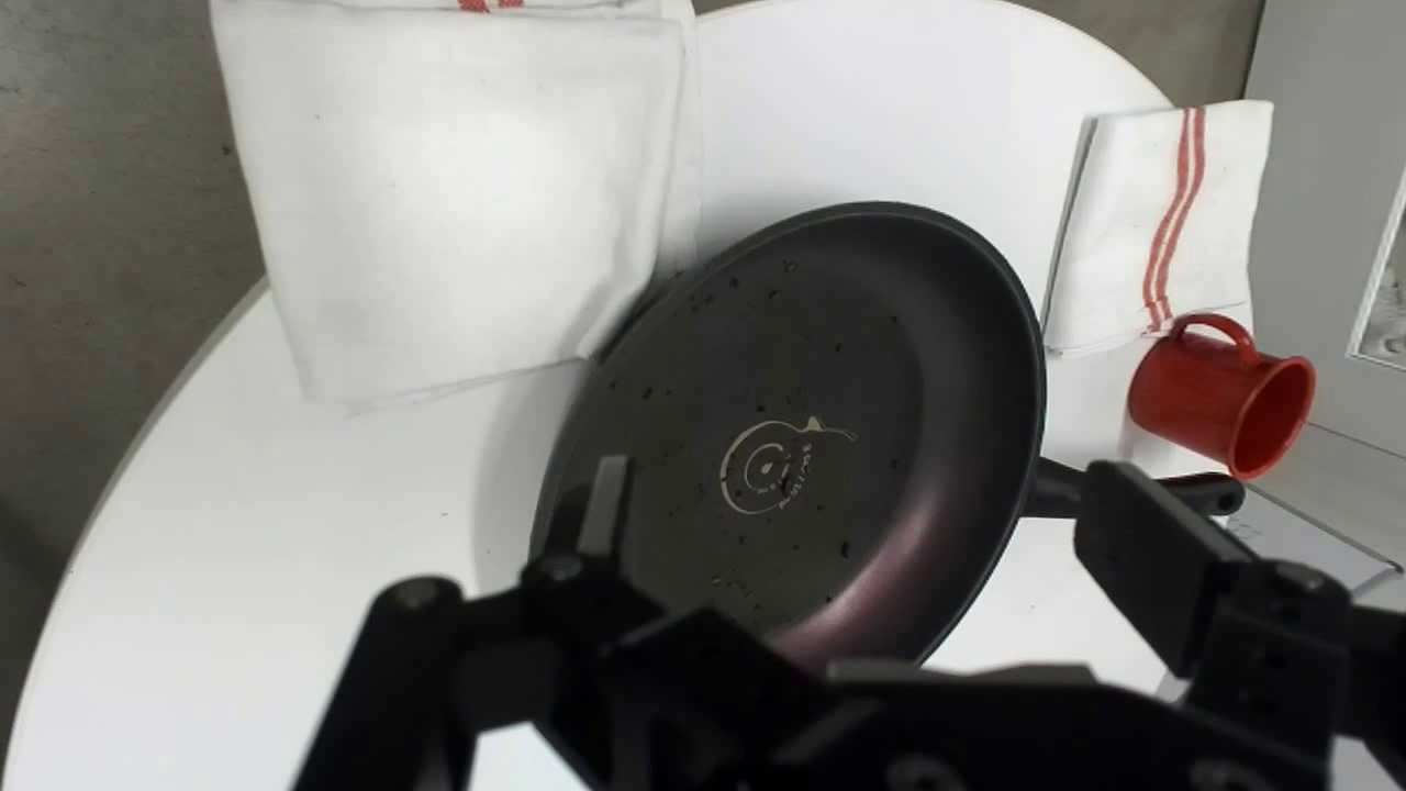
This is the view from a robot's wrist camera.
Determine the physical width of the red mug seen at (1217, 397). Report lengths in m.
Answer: Just about 0.086 metres.
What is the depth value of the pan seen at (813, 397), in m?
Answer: It's roughly 0.443 metres from the lens.
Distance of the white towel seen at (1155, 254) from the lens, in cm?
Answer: The white towel seen at (1155, 254) sits about 52.5 centimetres away.
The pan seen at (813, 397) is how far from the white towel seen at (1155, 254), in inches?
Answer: Just about 10.4 inches.
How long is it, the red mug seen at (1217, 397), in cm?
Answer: Around 12.1 centimetres, longest side.
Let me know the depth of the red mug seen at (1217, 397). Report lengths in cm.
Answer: It's 55.2 centimetres away.
